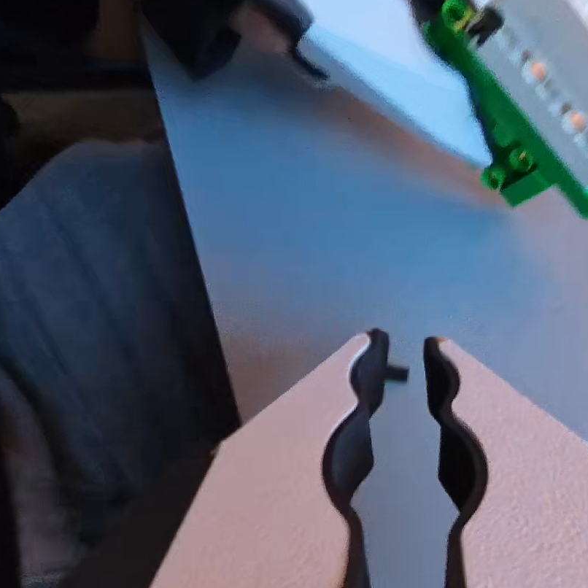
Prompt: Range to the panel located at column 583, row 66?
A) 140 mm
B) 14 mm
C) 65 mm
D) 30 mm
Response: A) 140 mm

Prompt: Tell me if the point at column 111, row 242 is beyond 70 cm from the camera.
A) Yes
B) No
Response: B) No

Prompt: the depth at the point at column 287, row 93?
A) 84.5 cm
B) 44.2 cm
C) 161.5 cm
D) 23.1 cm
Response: D) 23.1 cm

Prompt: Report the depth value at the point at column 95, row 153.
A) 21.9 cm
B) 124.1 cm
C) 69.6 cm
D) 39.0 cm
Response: D) 39.0 cm

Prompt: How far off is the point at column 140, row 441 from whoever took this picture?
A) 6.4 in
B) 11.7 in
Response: B) 11.7 in

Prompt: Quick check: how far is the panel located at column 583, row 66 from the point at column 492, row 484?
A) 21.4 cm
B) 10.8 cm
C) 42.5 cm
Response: B) 10.8 cm

